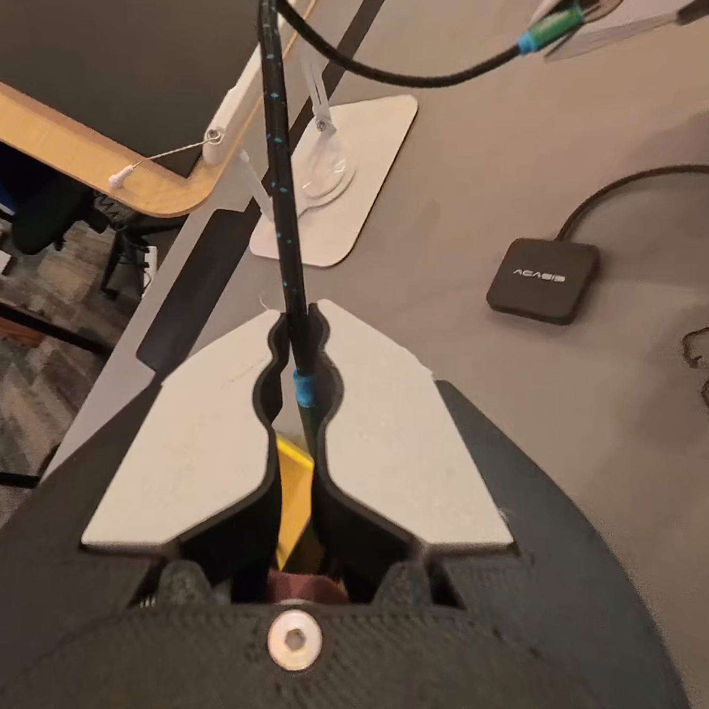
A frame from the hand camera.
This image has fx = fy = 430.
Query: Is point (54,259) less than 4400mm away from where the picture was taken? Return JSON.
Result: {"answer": true}
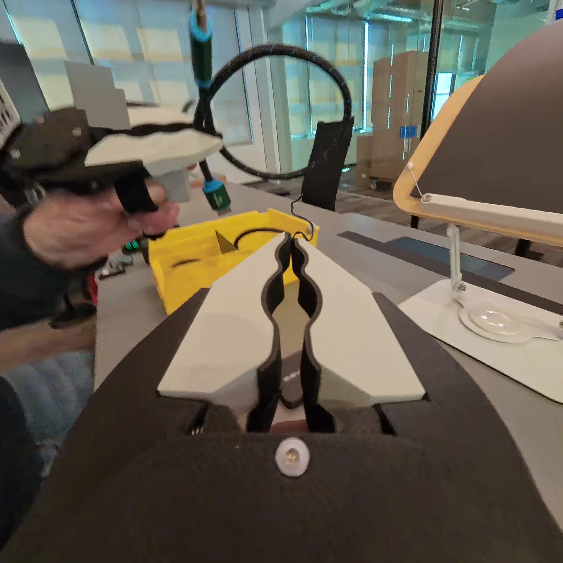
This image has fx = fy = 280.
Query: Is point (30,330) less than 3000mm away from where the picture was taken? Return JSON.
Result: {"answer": true}
